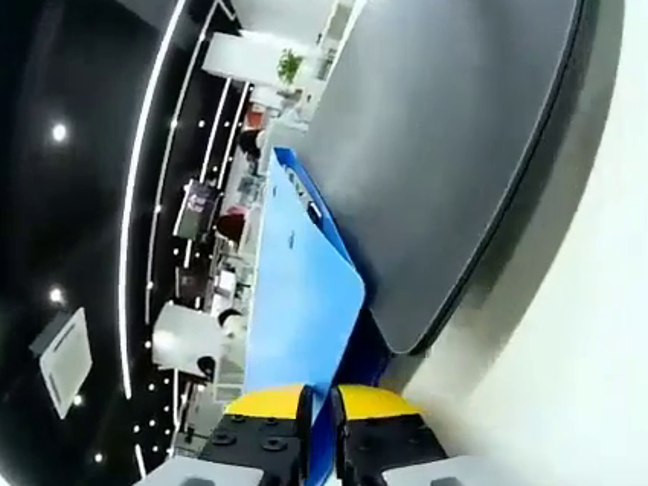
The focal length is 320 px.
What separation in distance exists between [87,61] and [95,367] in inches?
144.78

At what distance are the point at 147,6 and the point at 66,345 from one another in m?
3.782

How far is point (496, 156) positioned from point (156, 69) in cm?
433.1

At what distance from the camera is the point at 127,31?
7.907ft

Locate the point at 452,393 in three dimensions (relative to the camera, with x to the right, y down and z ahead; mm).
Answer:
(41, 49, 90)

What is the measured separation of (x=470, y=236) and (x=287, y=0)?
5.360 metres

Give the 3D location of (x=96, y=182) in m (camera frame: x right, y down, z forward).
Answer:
(-2.515, -0.671, 2.885)

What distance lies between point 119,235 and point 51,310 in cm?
153.1

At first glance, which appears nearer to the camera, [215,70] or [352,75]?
[352,75]

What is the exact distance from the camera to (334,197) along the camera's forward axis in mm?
173

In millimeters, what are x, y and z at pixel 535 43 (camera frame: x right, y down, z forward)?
(61, -57, 65)

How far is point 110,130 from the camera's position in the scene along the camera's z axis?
9.402 ft

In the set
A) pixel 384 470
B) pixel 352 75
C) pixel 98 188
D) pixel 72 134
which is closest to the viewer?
pixel 384 470

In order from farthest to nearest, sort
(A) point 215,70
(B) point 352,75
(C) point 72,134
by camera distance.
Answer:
1. (A) point 215,70
2. (C) point 72,134
3. (B) point 352,75

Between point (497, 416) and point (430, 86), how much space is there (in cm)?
12.1

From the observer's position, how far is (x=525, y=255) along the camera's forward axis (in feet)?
0.256

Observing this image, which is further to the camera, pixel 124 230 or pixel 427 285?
pixel 124 230

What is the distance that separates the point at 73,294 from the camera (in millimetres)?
2762

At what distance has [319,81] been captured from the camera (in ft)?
8.975

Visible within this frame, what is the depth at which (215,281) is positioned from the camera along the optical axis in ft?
11.580

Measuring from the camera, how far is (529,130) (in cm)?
6.7

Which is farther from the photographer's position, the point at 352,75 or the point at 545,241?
the point at 352,75

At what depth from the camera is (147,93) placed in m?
3.249
